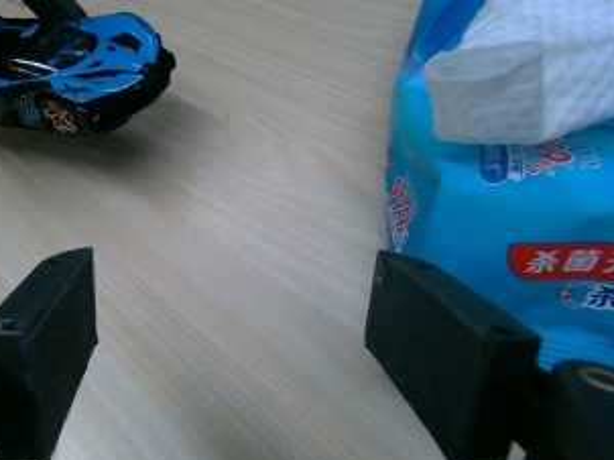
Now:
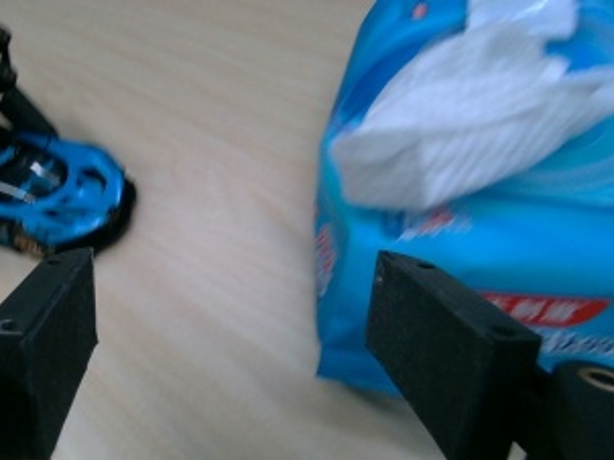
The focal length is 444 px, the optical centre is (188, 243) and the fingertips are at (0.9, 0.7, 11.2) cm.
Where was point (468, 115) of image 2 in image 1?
[603, 25]
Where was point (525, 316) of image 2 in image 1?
out of view
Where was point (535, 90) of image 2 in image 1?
out of view
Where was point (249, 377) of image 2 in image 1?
[313, 345]
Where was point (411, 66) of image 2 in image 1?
out of view
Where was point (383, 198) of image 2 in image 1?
[487, 130]
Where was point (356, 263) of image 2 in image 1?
[447, 211]
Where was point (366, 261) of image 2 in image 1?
[460, 209]
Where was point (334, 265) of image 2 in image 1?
[413, 219]
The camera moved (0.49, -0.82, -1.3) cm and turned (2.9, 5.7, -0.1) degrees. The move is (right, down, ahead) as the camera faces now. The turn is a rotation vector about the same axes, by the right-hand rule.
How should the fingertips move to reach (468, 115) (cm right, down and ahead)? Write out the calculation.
In image 1: (603, 25)
Lens distortion: small
Without the rotation = (603, 25) rotated by (-2.9, -5.7, 0.1) degrees = (520, 69)
Shift in x = 520 - 468 = 52 px
Pixels from centre = 520 - 188 = 332 px
Depth = (focal length * move right - pixels from centre * move ahead) / shift = (444 * 0.49 - 332 * (-1.3)) / 52 = (217.56 - (-431.6)) / 52 = 649.16 / 52 = 12.5 cm
Right of the camera: about 8.0 cm
Down from the camera: about -3.7 cm
From the fingertips = (right, down, depth) - fingertips = (8.0, -3.7, 12.5) - (0.9, 0.7, 11.2) = (7.1, -4.4, 1.3) cm
Between the fingers? no
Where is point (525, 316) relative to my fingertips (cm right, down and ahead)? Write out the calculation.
In image 1: out of view, so can't triangulate
Estimated depth: about 12.5 cm
Right of the camera = (x - centre x) * depth / focal length = (525 - 188) * 12.5 / 444 = 9.5 cm
Down from the camera = (y - centre y) * depth / focal length = (316 - 243) * 12.5 / 444 = 2.1 cm
From the fingertips = (right, down, depth) - fingertips = (9.5, 2.1, 12.5) - (0.9, 0.7, 11.2) = (8.6, 1.4, 1.3) cm
Between the fingers? no
